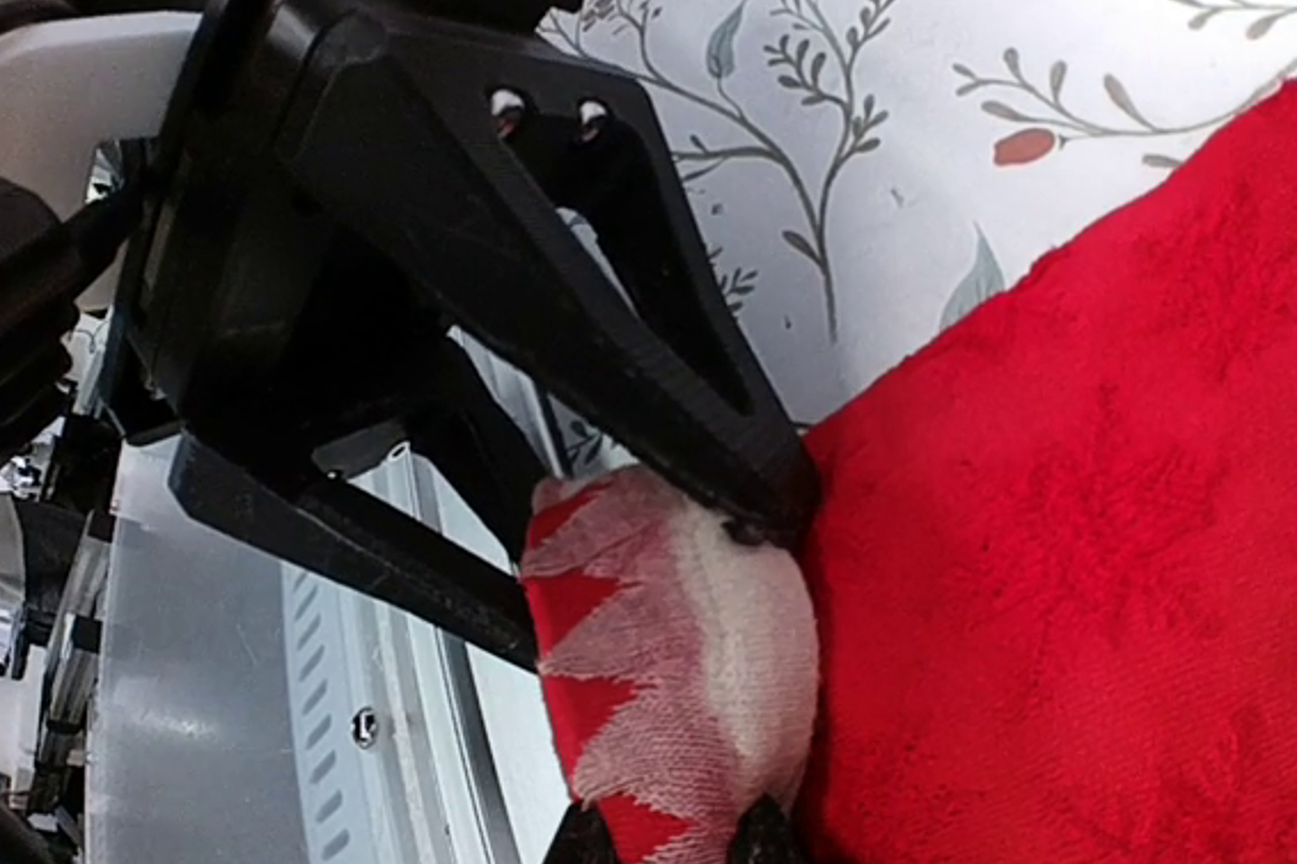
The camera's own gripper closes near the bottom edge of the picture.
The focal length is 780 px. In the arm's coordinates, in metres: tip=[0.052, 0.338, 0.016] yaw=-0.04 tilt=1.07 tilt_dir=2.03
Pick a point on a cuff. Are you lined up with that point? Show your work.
Cuff: at (697, 665)
Where the gripper would land if lowered straight down: (676, 829)
Error right in the picture ≈ 0.014 m
Error up in the picture ≈ 0.021 m
Picture right, in the arm's axes = (cos(yaw), sin(yaw)) = (cos(-0.04), sin(-0.04)) = (0.999, -0.040)
Picture up, in the arm's axes = (-sin(yaw), cos(yaw)) = (0.040, 0.999)
Move = error right · picture right + error up · picture up = 0.014 · (0.999, -0.040) + 0.021 · (0.040, 0.999) = (0.015, 0.020) m
New position = tip + move = (0.052, 0.338) + (0.015, 0.020) = (0.067, 0.358) m
Distance to move = √(0.015² + 0.020²) = 0.025 m
Lined up (within 0.02 m)? 0.025 ≥ 0.02, so no
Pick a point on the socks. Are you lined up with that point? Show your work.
Socks: at (1096, 551)
Where the gripper would land if lowered straight down: (676, 829)
Error right in the picture ≈ 0.057 m
Error up in the picture ≈ 0.027 m
Picture right, in the arm's axes = (cos(yaw), sin(yaw)) = (cos(-0.04), sin(-0.04)) = (0.999, -0.040)
Picture up, in the arm's axes = (-sin(yaw), cos(yaw)) = (0.040, 0.999)
Move = error right · picture right + error up · picture up = 0.057 · (0.999, -0.040) + 0.027 · (0.040, 0.999) = (0.058, 0.025) m
New position = tip + move = (0.052, 0.338) + (0.058, 0.025) = (0.110, 0.363) m
Distance to move = √(0.058² + 0.025²) = 0.063 m
Lined up (within 0.02 m)? 0.063 ≥ 0.02, so no
